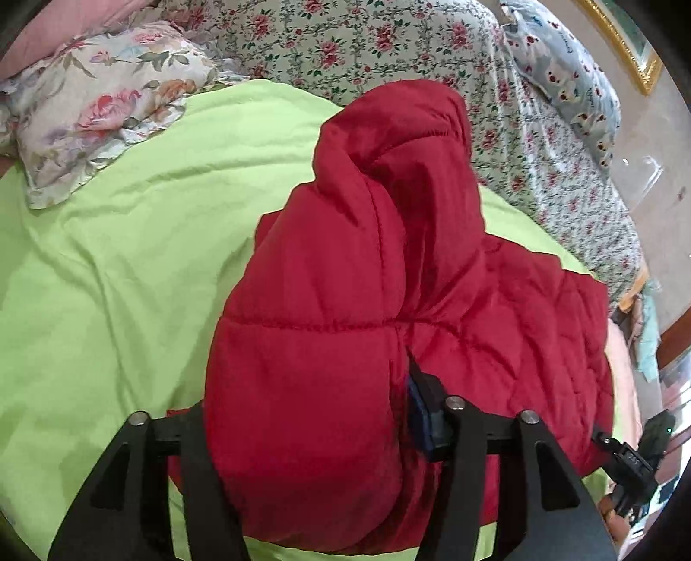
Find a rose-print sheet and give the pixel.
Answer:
(388, 43)

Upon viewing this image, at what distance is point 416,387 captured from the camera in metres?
0.09

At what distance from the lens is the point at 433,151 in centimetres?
12.2

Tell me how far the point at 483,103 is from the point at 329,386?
56.0 centimetres

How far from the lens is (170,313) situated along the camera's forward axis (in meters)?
0.18

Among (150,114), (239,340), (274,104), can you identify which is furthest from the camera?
(274,104)

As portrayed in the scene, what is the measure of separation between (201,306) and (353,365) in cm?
15.3

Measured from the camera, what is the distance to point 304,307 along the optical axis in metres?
0.09

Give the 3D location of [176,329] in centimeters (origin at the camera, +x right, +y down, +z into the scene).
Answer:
(-11.8, 3.6, 17.5)

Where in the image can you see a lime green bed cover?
(121, 268)

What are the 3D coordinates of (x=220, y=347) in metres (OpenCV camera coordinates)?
(-0.040, 0.023, 0.088)

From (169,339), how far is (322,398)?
0.15 metres

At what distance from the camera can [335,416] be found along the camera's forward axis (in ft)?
0.26

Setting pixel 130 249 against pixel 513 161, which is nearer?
pixel 130 249

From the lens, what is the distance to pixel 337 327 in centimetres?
9.6

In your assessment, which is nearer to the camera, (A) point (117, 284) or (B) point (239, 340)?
(B) point (239, 340)

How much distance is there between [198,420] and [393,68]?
1.751 ft

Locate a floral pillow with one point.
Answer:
(99, 103)

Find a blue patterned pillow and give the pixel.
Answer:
(566,73)

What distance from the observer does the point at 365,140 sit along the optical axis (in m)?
0.12

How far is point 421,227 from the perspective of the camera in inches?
4.95

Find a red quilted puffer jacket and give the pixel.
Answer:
[367,281]
